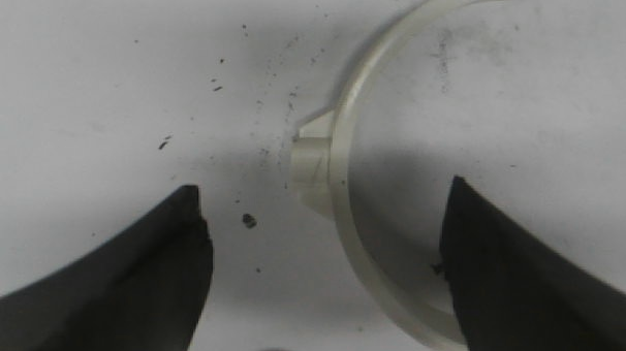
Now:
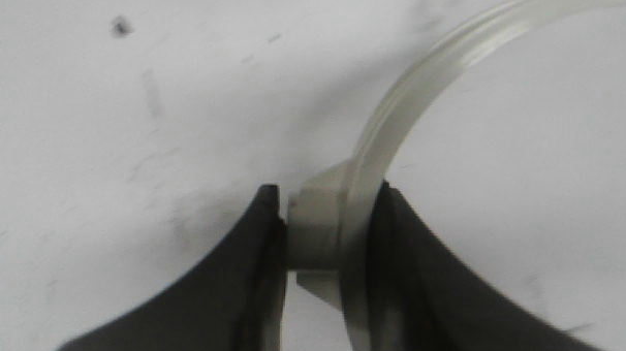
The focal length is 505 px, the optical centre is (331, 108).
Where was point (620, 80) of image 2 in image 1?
out of view
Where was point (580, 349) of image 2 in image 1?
on the gripper
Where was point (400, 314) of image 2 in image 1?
on the gripper
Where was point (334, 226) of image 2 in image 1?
moved
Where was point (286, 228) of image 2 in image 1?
on the gripper
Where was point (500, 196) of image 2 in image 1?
out of view
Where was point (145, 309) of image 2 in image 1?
on the gripper
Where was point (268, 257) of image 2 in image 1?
on the gripper
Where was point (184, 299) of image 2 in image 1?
on the gripper
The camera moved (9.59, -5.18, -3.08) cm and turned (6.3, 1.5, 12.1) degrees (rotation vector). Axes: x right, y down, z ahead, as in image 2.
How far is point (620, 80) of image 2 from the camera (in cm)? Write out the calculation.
Same point in image 1: out of view, so can't triangulate
Depth by eye ≈ 22.5 cm
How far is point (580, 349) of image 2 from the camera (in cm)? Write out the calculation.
Same point in image 1: it moves with the camera, so can't triangulate
Depth by eye ≈ 6.4 cm
